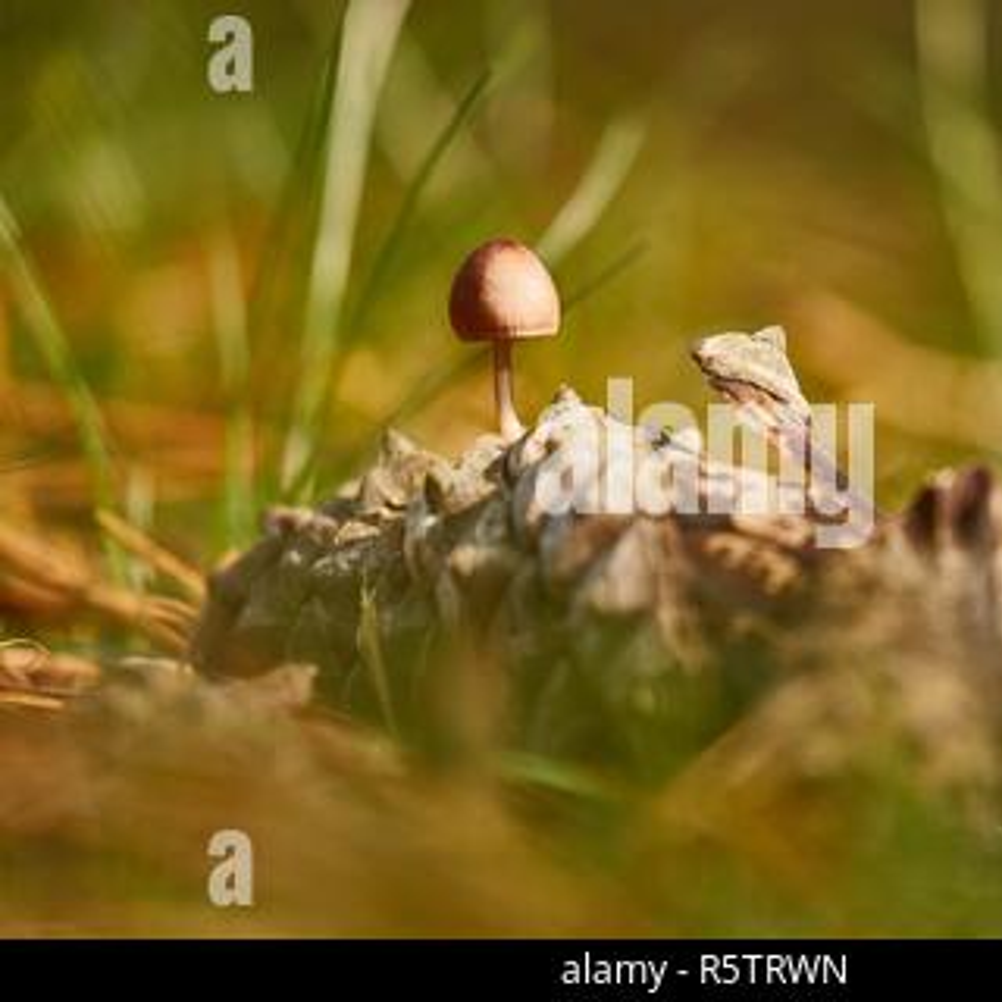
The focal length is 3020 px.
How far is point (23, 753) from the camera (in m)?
0.254
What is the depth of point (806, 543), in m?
0.242
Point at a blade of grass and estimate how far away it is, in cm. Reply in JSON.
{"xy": [389, 255], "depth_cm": 30.9}
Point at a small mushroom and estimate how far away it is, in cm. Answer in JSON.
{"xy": [505, 311], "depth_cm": 26.3}
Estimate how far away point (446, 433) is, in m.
0.379
